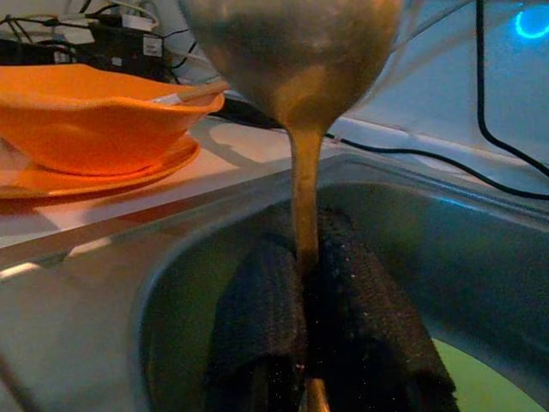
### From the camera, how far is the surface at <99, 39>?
595 mm

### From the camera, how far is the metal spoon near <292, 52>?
80 mm

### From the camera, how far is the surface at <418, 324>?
61 mm

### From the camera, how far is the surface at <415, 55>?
421 mm

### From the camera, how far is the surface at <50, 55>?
472 mm

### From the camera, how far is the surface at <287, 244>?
77 mm

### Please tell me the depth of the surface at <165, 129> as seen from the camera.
227 mm

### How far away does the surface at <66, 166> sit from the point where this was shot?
225 mm

